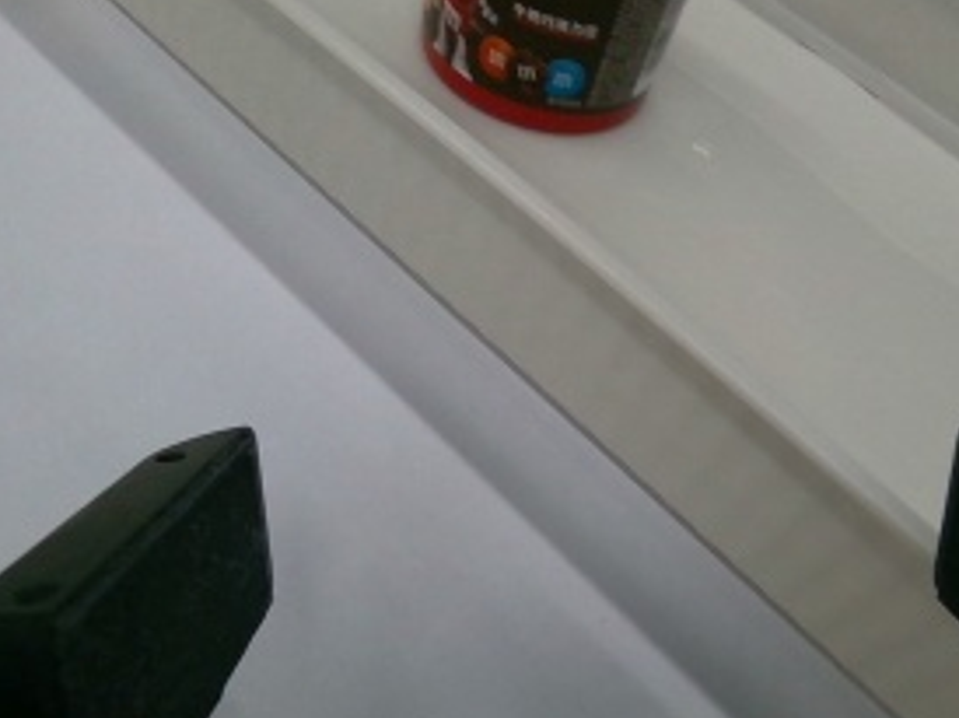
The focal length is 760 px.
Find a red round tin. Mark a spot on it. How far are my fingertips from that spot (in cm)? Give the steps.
Where the fingertips would meet: pixel (597, 446), depth ≈ 11.2 cm
Red round tin: pixel (540, 47), depth ≈ 17.7 cm
Ahead = object depth − fingertip depth = 17.7 − 11.2 = 6.5 cm
Right of the fingertips ≈ -0.8 cm
Down from the fingertips ≈ -8.9 cm
Straight-line distance = √(ahead² + right² + down²) = √(6.5² + (-0.8)² + (-8.9)²) = 11.0 cm
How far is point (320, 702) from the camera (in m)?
0.11
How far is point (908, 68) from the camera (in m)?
0.26
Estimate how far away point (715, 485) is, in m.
0.13
